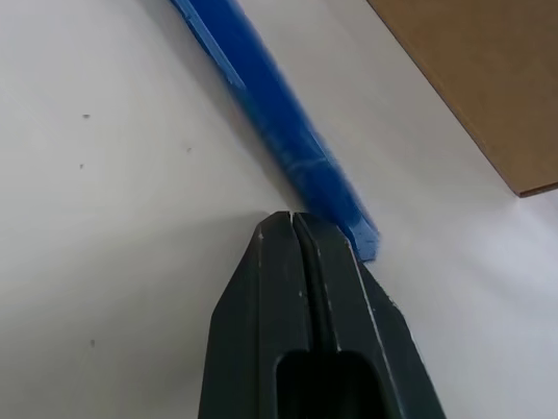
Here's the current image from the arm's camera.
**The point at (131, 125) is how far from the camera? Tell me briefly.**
Close to 0.089 m.

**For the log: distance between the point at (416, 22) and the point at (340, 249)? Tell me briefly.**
Roughly 0.124 m.

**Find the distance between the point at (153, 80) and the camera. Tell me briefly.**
I'd estimate 0.094 m.

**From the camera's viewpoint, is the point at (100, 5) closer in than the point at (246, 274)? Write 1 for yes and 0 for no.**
0

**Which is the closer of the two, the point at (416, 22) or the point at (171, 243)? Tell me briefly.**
The point at (171, 243).

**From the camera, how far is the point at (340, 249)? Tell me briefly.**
Estimated at 0.074 m.

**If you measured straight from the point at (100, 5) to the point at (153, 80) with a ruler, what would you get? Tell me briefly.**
roughly 0.021 m

